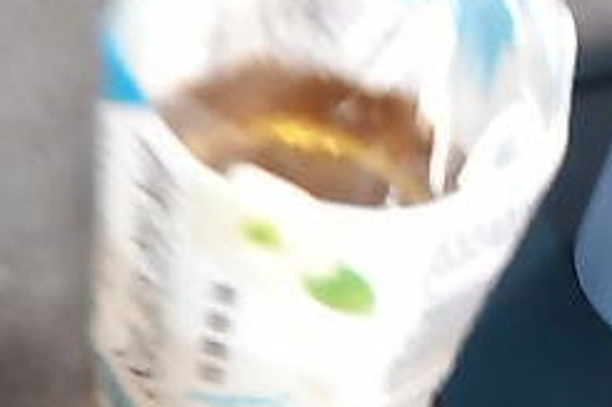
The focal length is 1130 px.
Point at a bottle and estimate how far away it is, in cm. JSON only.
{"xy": [340, 51], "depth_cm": 13.7}
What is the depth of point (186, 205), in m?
0.14
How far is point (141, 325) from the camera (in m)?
0.18
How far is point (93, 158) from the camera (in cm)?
34.3
